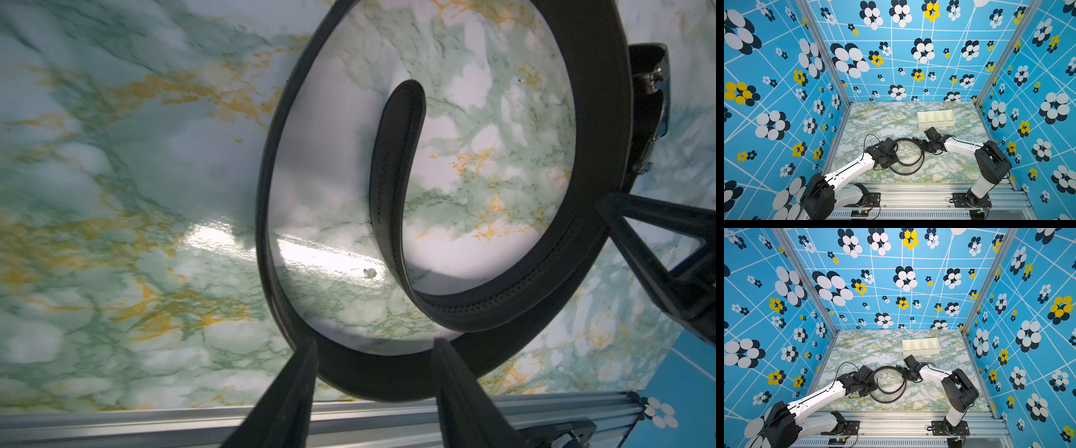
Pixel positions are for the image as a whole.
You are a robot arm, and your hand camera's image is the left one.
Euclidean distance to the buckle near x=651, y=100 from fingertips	23.5 cm
